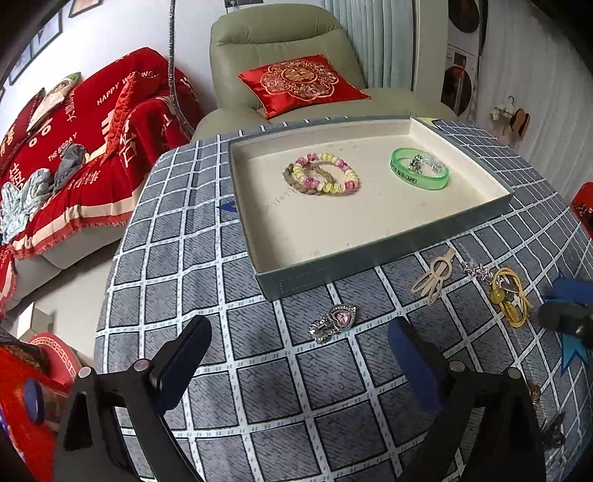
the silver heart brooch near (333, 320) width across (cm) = 1.6
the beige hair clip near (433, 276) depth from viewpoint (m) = 0.153
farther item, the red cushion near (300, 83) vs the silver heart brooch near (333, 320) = red cushion
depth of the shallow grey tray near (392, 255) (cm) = 16.2
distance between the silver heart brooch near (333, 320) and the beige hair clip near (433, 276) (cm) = 8.6
